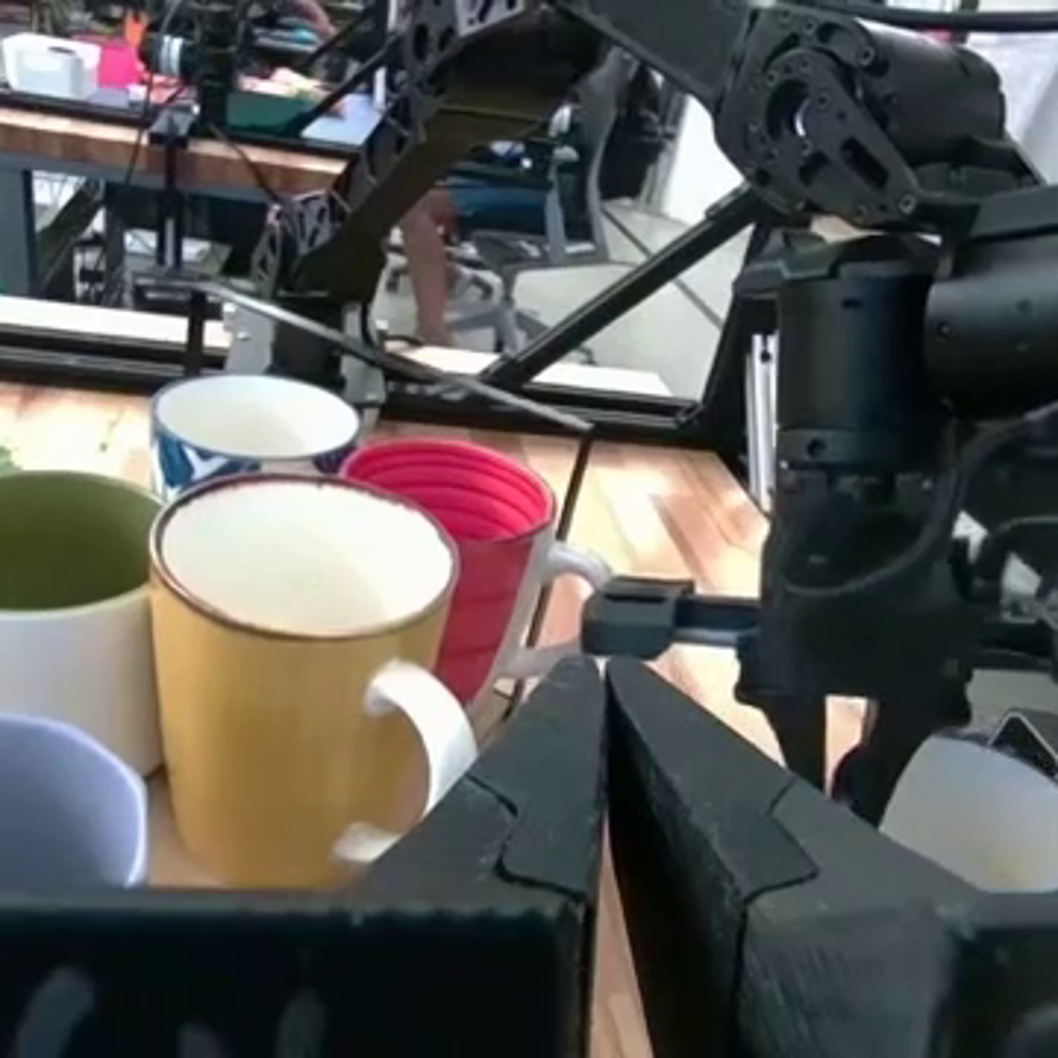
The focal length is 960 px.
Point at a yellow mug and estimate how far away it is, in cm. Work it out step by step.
Position in the image: (304, 562)
Edges: (161, 693), (430, 666)
Size in the image = √((430 − 161)² + (693 − 666)²) = 270 px
Physical size ≈ 8.5 cm
Depth = focal length × physical size / size in the image = 960 × 8.5 / 270 = 30.2 cm
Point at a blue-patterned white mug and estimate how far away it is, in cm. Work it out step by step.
Position in the image: (239, 424)
Edges: (153, 442), (353, 410)
Size in the image = √((353 − 153)² + (442 − 410)²) = 203 px
Physical size ≈ 8.4 cm
Depth = focal length × physical size / size in the image = 960 × 8.4 / 203 = 39.7 cm
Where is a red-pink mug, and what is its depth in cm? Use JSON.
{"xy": [489, 498], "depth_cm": 39.1}
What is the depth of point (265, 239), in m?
0.727
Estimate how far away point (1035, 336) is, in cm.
24.7
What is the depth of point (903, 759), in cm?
31.7
